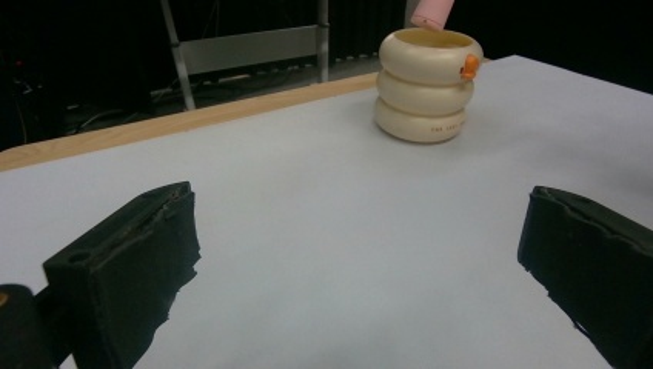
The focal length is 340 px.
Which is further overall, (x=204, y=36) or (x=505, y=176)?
(x=204, y=36)

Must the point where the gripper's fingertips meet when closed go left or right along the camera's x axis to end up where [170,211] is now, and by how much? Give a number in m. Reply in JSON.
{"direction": "left", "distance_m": 0.046}

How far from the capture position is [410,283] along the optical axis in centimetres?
22.0

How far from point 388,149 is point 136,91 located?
1533 mm

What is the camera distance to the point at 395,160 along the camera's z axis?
13.26 inches

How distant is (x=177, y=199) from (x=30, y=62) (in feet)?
6.868

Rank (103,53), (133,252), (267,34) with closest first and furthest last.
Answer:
1. (133,252)
2. (103,53)
3. (267,34)

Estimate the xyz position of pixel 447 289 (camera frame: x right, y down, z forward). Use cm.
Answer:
(7.8, 6.8, 21.7)

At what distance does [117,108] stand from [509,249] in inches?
71.99

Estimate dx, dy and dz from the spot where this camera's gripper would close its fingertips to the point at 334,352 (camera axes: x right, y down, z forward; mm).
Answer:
(-5, 85, 70)

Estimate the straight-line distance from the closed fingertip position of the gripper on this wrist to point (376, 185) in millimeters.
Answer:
194

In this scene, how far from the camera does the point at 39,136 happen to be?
4.143 feet

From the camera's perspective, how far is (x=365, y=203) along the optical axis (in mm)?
285

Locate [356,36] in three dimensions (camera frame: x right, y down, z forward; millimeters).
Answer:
(218, -1092, 2439)

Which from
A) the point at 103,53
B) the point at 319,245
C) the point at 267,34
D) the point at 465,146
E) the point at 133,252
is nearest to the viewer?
the point at 133,252

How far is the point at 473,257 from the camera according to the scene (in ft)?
0.781

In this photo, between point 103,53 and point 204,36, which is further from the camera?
point 204,36

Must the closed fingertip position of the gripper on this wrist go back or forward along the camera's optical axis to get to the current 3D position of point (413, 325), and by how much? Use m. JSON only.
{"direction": "forward", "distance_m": 0.083}

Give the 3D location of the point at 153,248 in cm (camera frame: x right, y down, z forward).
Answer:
(-3.7, 1.3, 7.1)

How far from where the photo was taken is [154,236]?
71mm

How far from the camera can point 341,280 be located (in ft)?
0.728

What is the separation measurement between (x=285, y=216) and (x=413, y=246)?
0.335 feet

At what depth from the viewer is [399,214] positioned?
273 mm

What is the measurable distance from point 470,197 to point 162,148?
0.309m

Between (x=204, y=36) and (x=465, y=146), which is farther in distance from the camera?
(x=204, y=36)

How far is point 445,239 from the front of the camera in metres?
0.252

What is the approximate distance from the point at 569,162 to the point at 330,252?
0.895 ft
